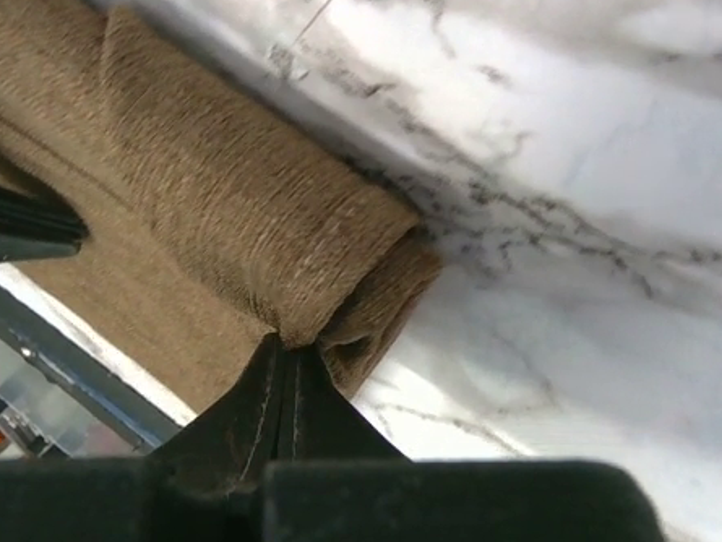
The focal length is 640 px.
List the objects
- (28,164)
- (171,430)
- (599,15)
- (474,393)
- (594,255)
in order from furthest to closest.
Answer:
(171,430) > (28,164) > (474,393) > (594,255) > (599,15)

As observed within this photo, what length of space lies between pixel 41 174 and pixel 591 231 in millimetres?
160

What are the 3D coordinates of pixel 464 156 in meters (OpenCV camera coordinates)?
(0.017, -0.018, 0.104)

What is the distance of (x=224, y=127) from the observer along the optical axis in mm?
117

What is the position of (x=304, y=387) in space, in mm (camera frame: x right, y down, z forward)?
(-10, 20, 110)

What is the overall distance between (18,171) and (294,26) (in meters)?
0.132

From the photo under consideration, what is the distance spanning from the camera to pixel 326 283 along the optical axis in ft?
0.372

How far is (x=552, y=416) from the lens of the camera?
0.141 metres

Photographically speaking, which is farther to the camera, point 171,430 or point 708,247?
point 171,430

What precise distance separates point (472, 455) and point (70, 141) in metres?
0.131

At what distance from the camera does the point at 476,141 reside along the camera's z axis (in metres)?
0.101

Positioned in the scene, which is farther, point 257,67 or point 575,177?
point 257,67

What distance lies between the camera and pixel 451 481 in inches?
1.33

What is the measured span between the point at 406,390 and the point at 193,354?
3.67 inches

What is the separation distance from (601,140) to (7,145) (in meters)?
0.168

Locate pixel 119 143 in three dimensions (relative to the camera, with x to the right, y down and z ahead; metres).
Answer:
(-0.049, -0.026, 0.124)

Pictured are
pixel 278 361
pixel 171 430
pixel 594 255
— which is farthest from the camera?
pixel 171 430

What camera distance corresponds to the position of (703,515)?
0.443 feet

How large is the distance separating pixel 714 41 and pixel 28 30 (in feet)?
0.408

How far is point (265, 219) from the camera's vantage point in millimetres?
114

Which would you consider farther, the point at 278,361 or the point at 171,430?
the point at 171,430

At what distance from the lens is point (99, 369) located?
14.89 inches

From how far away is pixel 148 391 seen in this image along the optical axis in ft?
1.112
